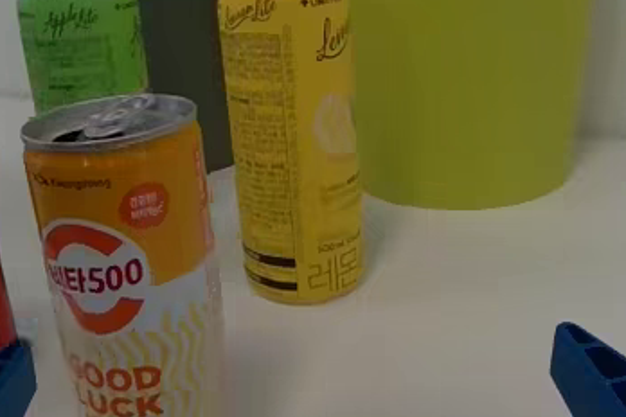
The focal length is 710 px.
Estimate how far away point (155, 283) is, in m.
0.205
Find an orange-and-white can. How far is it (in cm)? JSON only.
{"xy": [121, 211], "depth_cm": 19.5}
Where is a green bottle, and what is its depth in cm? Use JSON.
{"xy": [80, 24], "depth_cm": 36.0}
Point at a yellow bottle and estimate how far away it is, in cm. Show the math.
Pixel: (283, 20)
Edge pixels: (227, 91), (351, 82)
Size in the image = √((351 - 227)² + (91 - 82)²) = 124 px
Physical size ≈ 5.9 cm
Distance = focal length × physical size / size in the image = 710 × 5.9 / 124 = 33.8 cm
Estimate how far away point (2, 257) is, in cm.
43.8
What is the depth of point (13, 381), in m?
0.140
